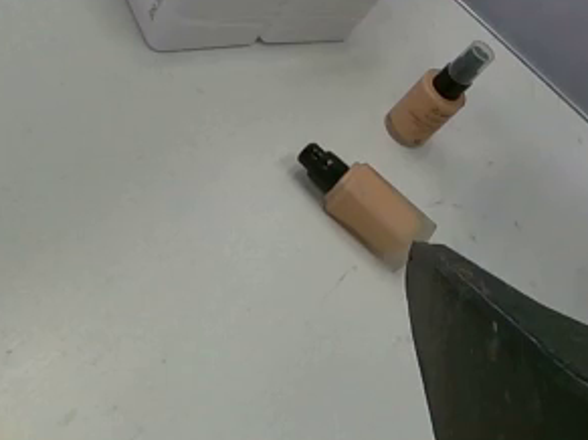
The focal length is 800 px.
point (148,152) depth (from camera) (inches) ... 19.3
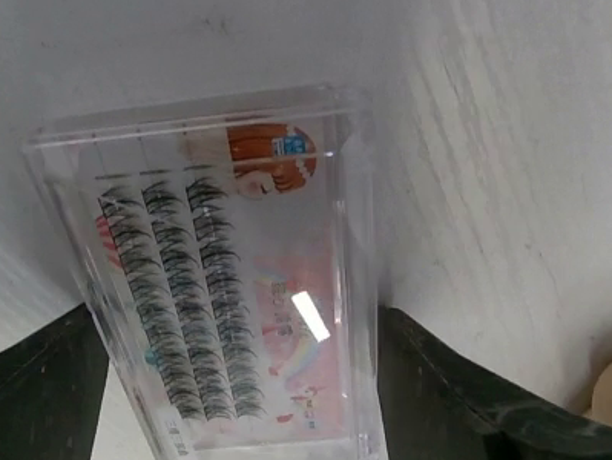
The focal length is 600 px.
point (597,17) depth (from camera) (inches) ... 4.2
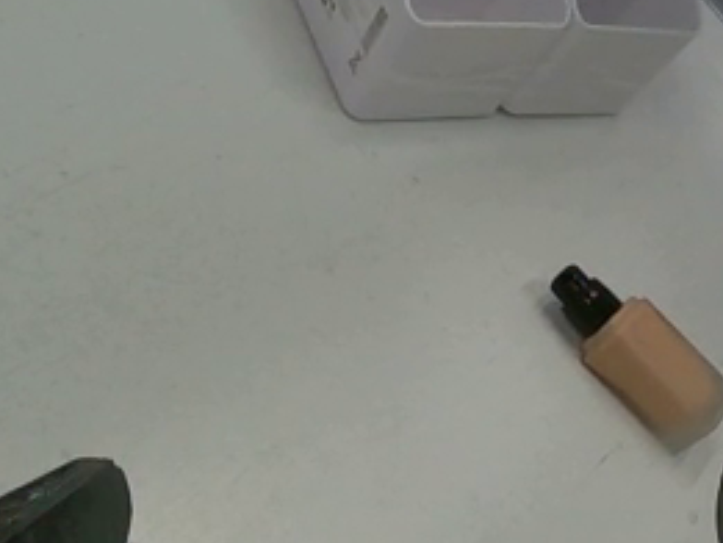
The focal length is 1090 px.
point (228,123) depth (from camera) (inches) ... 19.5
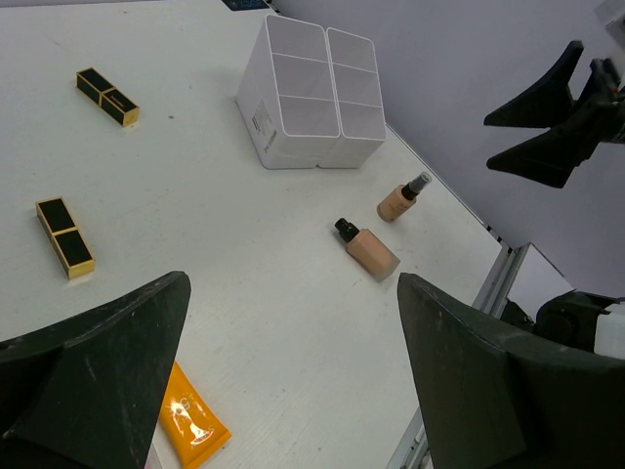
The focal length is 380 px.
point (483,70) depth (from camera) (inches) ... 26.3
